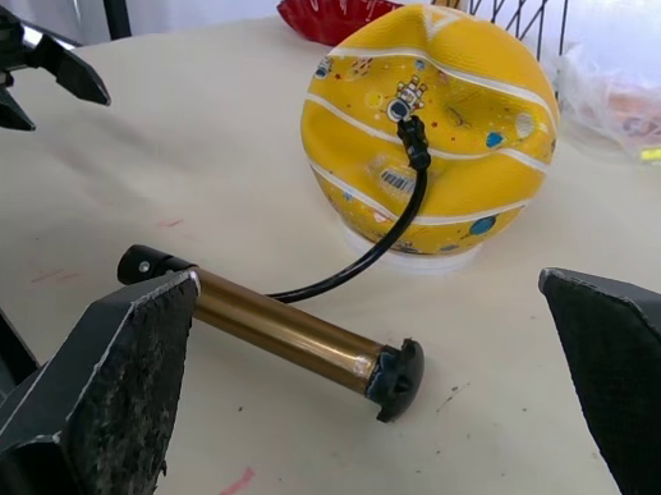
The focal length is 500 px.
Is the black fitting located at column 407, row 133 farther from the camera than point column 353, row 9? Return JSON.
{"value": false}
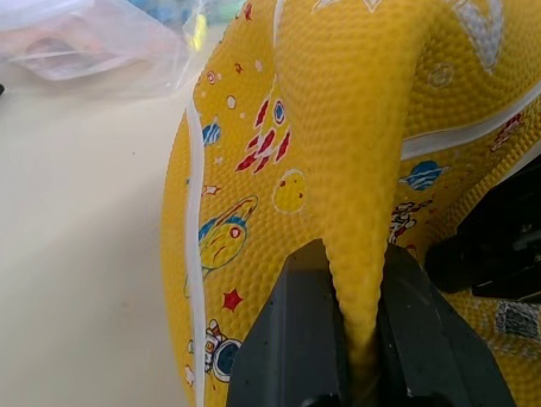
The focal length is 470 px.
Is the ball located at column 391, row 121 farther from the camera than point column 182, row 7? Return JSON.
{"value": false}
